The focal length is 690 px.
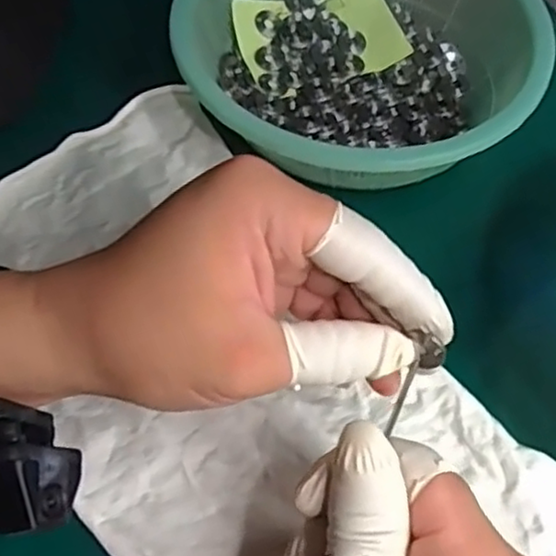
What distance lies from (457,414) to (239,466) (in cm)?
9.5

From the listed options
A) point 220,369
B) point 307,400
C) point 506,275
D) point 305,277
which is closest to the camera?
point 220,369

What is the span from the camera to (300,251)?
0.22m

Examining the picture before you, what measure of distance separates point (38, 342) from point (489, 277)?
0.22 meters

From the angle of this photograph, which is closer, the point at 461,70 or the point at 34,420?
the point at 34,420

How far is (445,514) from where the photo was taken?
19.9cm

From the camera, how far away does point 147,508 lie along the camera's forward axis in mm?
287

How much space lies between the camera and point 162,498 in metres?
0.29

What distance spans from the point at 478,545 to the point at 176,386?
0.10 m

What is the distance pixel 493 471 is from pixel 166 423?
138 millimetres

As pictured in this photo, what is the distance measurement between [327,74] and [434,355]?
209 millimetres

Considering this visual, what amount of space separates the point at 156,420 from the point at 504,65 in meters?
0.26

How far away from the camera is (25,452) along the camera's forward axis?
24.4 centimetres

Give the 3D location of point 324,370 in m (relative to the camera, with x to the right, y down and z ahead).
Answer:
(0.016, 0.030, 0.229)

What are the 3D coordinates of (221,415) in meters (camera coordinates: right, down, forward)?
(-0.024, 0.059, 0.305)

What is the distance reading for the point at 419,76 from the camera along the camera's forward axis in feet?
1.30

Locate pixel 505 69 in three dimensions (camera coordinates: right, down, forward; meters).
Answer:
(0.125, -0.114, 0.366)

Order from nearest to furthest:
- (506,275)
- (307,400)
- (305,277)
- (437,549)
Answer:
(437,549)
(305,277)
(307,400)
(506,275)

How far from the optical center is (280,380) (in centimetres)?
22.3

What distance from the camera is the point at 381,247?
227 millimetres

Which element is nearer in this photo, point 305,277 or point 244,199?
point 244,199

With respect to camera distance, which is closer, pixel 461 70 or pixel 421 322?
pixel 421 322

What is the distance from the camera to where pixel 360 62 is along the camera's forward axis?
39.6 centimetres
